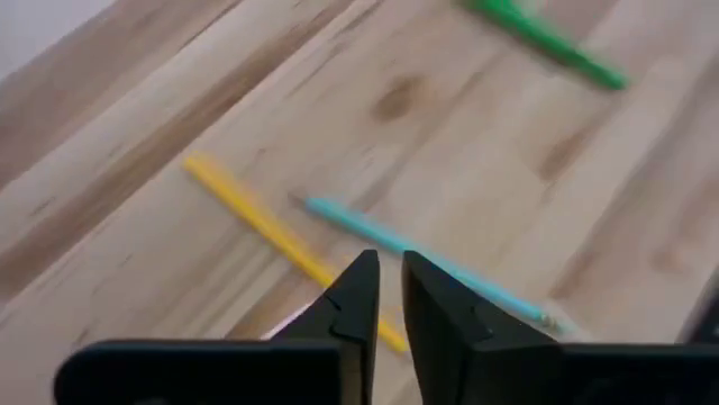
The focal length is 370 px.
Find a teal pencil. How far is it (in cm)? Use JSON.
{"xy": [355, 221], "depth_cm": 21.3}
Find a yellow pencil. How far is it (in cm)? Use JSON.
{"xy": [214, 176], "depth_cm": 20.2}
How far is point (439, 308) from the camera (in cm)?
7.0
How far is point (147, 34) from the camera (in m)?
0.207
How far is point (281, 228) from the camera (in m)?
0.206
